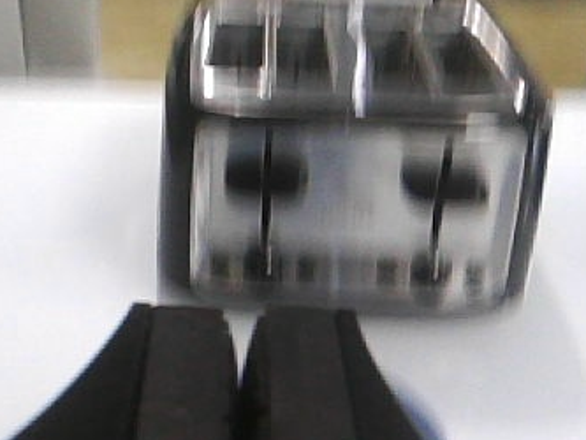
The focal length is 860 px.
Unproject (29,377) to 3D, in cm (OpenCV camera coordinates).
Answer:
(-17.6, 10.5, 57.5)

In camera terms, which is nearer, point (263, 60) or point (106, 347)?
point (106, 347)

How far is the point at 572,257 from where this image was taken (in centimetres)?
72.2

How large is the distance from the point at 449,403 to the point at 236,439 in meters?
0.504

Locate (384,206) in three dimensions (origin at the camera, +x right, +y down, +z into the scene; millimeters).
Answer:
(61, -9, 583)

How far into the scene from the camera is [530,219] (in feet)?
1.927

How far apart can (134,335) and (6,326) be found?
545 mm

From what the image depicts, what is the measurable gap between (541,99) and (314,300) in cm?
20.3

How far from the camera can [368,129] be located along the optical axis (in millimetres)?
548

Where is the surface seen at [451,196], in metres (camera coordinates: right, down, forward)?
(0.103, -0.016, 0.571)

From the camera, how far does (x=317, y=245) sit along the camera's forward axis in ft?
1.968

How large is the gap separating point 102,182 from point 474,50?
0.352 meters

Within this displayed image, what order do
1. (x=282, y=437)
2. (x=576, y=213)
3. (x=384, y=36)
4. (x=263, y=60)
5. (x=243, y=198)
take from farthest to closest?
(x=576, y=213) > (x=384, y=36) > (x=263, y=60) > (x=243, y=198) > (x=282, y=437)

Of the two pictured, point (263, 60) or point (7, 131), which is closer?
point (263, 60)

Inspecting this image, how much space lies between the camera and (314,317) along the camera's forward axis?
11.3cm

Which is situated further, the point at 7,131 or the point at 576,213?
the point at 7,131

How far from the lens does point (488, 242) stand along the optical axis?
1.954 ft

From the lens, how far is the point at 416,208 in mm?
584

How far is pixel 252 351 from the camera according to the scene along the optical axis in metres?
0.106

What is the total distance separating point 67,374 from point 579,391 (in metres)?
0.341

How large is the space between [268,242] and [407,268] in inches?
3.88

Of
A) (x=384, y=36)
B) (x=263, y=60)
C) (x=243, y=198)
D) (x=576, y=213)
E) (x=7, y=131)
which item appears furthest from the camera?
(x=7, y=131)

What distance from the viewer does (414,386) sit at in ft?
1.917
